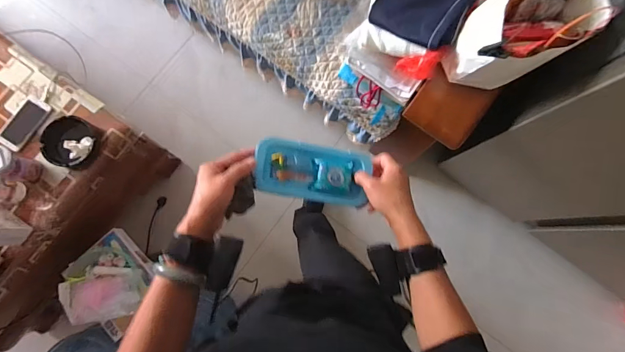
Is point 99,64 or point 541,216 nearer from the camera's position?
point 541,216

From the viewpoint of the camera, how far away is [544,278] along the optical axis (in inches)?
55.96

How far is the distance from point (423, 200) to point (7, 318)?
1.511 metres

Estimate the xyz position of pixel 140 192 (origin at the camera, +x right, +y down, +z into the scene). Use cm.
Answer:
(-65.6, 6.1, 134.5)

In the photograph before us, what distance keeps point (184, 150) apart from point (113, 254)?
53.6 centimetres

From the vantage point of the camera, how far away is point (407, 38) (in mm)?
899

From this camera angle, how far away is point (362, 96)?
108.1cm

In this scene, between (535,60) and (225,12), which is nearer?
(535,60)

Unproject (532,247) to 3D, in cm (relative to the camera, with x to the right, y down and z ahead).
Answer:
(89.2, 29.0, 143.2)

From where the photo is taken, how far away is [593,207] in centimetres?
122.6

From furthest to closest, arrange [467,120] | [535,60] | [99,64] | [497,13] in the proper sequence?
[99,64]
[467,120]
[535,60]
[497,13]

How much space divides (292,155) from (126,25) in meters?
1.442

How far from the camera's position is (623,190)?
113.7 centimetres

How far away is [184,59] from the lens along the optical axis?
154.6 cm

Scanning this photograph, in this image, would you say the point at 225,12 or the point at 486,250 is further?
the point at 486,250

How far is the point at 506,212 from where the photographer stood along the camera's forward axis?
1.448 meters

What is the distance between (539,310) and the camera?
1.432m

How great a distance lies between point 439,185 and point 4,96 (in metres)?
1.519

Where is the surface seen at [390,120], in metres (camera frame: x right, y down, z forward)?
(0.251, -0.179, 1.126)

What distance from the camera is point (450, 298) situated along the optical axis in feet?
1.423

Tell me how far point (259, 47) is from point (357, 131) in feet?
1.519

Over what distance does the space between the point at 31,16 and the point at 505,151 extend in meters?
2.025

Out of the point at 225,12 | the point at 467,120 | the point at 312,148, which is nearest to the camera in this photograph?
the point at 312,148
